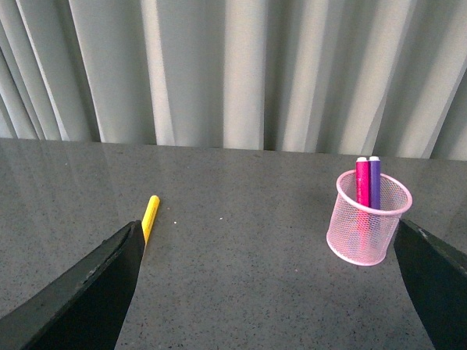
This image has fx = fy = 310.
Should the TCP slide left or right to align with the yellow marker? Left.
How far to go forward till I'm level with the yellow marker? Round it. Approx. 27cm.
